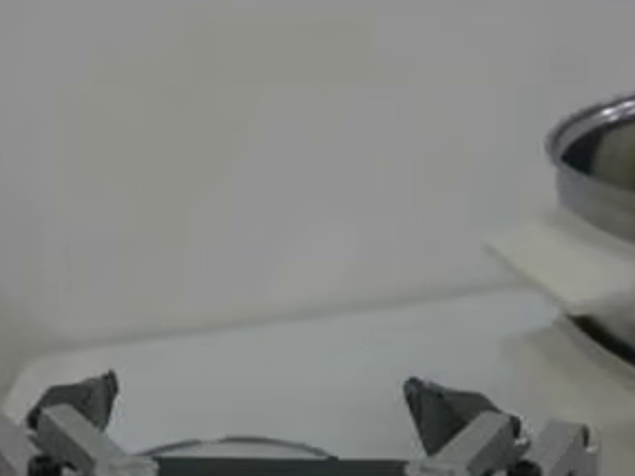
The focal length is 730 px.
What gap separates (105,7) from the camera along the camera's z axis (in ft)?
2.094

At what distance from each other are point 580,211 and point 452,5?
0.369m

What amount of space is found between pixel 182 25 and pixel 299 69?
0.113 meters

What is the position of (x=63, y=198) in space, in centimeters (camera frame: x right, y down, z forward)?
(-24.9, -3.9, 68.8)

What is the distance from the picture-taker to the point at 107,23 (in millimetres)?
642

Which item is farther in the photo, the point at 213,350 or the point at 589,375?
the point at 213,350

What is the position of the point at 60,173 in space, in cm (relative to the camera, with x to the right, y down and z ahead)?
(-24.8, -6.2, 68.1)

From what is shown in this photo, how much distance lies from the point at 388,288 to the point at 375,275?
0.73 inches

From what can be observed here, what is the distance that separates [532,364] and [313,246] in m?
0.373

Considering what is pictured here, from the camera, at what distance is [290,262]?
2.330 feet

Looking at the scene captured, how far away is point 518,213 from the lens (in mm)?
700

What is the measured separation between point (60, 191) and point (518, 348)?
48.1cm

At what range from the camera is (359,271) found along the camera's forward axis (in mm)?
714

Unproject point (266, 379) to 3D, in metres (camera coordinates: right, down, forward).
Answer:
(-0.044, 0.119, 0.619)

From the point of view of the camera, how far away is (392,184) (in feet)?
2.264

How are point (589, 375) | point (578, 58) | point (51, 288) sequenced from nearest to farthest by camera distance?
1. point (589, 375)
2. point (578, 58)
3. point (51, 288)

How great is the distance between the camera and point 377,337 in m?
0.663

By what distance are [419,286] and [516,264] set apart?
40.4 cm

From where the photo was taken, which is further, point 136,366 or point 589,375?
point 136,366

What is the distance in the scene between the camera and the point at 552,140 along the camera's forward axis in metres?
0.380

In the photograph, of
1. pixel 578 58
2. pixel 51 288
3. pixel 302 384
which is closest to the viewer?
pixel 302 384

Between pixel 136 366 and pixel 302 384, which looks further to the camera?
pixel 136 366

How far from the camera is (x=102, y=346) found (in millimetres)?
721
